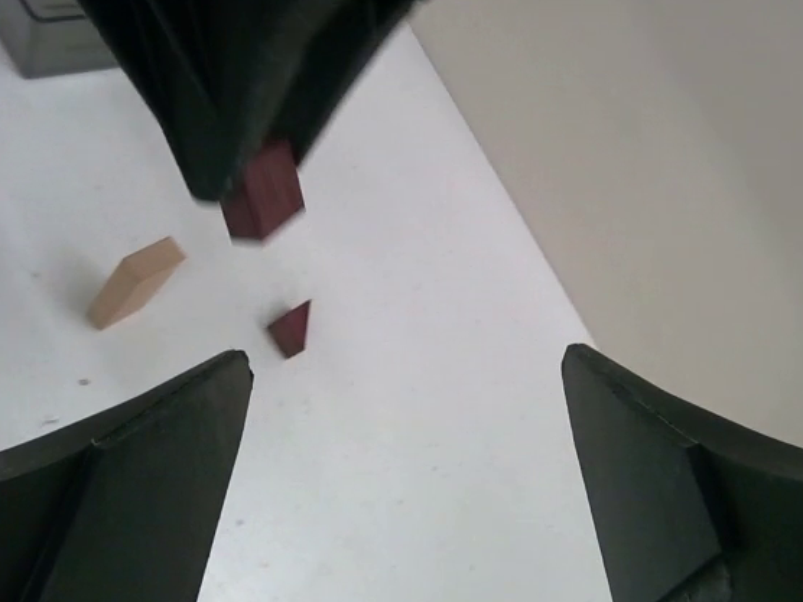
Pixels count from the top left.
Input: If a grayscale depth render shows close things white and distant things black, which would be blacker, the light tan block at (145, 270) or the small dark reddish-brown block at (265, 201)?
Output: the light tan block
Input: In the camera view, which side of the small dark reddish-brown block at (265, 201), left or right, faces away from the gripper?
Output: left
